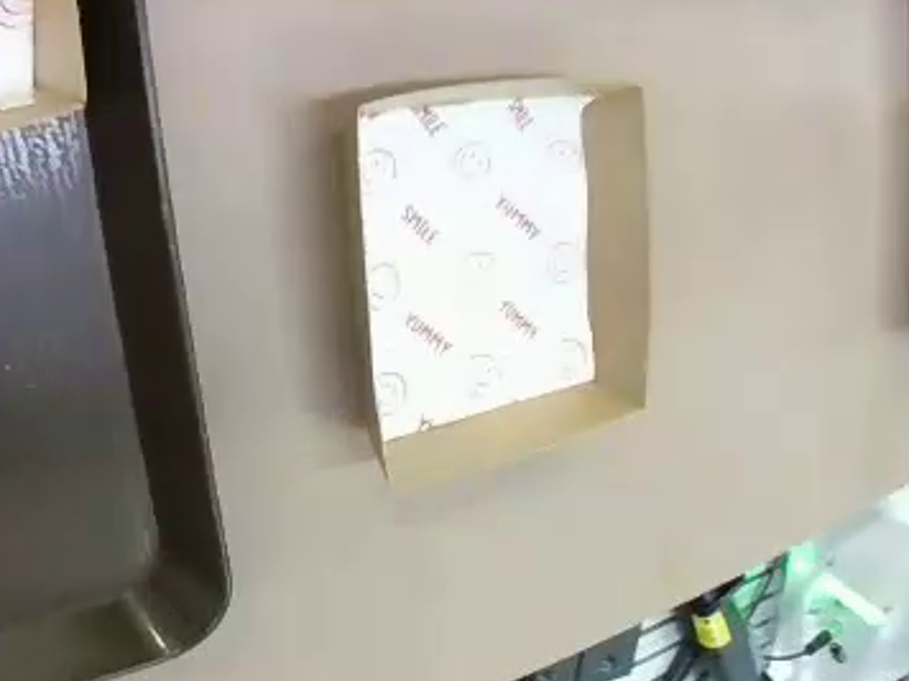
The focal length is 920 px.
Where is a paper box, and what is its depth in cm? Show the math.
Location: (504, 210)
Opposite edges: (495, 82), (517, 458)
Apparent size = √((517 − 495)² + (458 − 82)²) = 377 px
Physical size ≈ 15.2 cm
Distance from the camera = focal length × physical size ÷ apparent size = 920 × 15.2 ÷ 377 = 37.1 cm
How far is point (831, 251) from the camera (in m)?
0.46
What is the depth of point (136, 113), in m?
0.26
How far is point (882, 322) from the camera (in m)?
0.50
